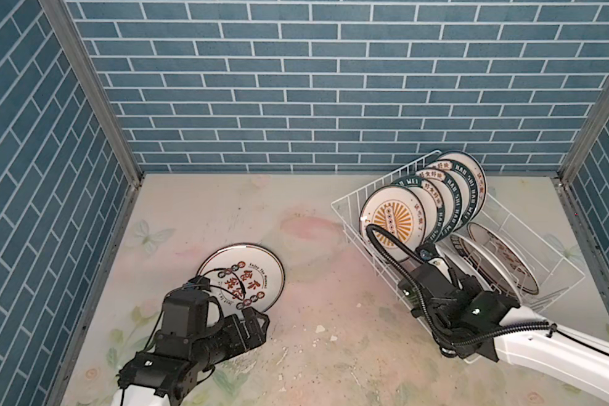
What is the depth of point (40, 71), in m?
0.878
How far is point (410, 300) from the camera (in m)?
0.670
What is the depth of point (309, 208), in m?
1.156
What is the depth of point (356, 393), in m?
0.866
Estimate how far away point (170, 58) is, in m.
1.006
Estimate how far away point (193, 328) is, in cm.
65.1
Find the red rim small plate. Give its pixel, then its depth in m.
(479, 174), 1.029 m
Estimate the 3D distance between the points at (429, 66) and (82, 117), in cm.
79.4
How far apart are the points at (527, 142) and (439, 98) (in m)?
0.290
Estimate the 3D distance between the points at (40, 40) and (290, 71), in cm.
49.5
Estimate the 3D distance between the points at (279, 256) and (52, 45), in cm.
64.0
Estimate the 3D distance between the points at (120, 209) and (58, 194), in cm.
28.9
